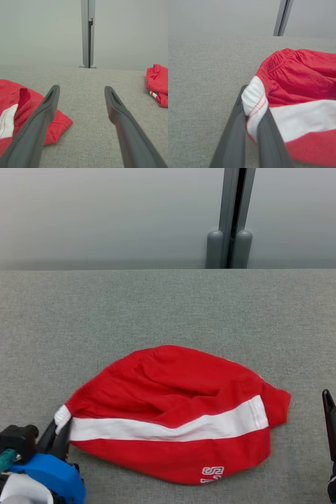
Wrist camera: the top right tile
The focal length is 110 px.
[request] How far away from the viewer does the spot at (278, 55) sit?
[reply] 182 millimeters
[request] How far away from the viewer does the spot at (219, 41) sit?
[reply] 321 millimeters
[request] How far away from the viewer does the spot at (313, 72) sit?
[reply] 173 millimeters
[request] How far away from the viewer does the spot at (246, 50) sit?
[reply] 284 millimeters
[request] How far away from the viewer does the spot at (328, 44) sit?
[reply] 355 millimeters
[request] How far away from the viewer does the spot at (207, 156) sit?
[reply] 128 millimeters
